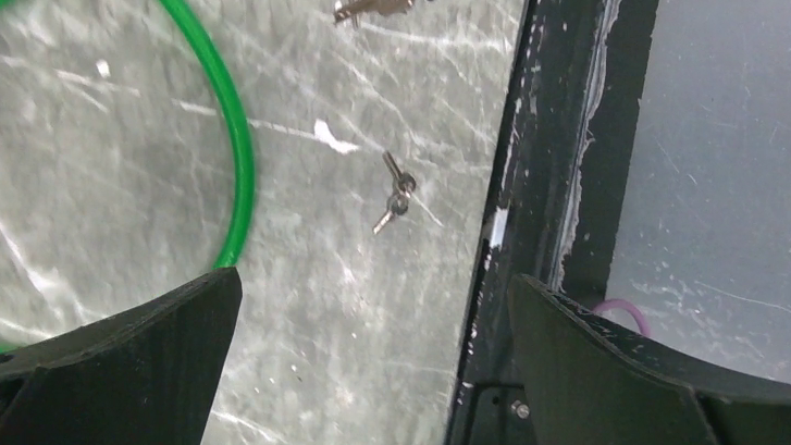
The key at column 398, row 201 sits 18 centimeters from the gripper's fingertips.
